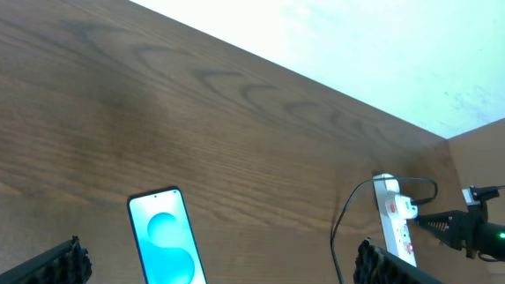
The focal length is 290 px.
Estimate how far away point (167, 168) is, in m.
0.417
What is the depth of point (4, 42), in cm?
36.5
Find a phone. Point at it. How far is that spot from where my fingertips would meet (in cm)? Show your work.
Where the fingertips would meet: at (222, 260), depth ≈ 9.5 cm
Phone: at (171, 261), depth ≈ 36.7 cm
Ahead = object depth - fingertip depth = 36.7 - 9.5 = 27.2 cm
Right of the fingertips ≈ -6.8 cm
Down from the fingertips ≈ 9.8 cm
Straight-line distance = √(ahead² + right² + down²) = √(27.2² + (-6.8)² + 9.8²) = 29.7 cm
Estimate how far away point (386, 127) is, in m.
0.765
